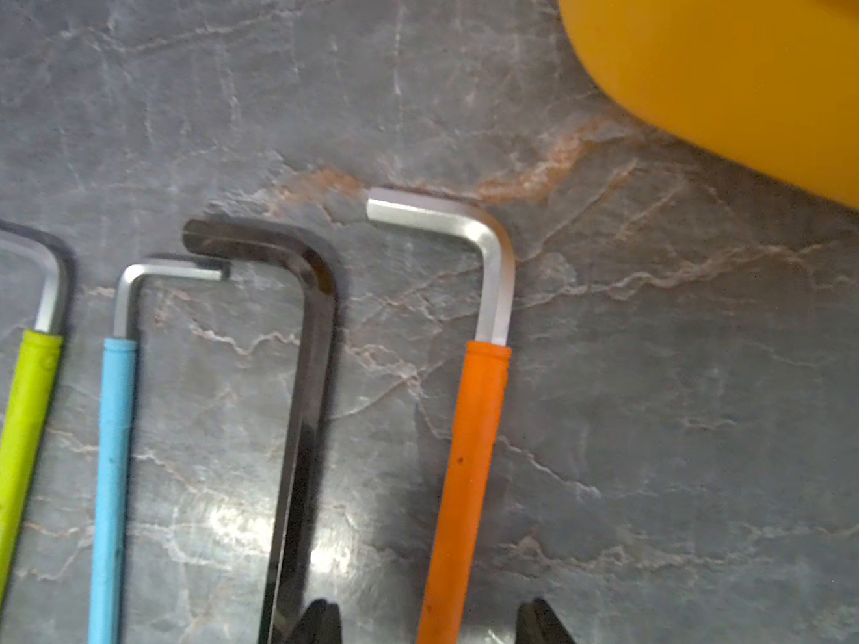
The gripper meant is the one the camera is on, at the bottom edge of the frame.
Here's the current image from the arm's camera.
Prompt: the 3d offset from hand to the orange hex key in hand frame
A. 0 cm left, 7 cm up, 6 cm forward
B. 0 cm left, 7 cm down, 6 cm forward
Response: A

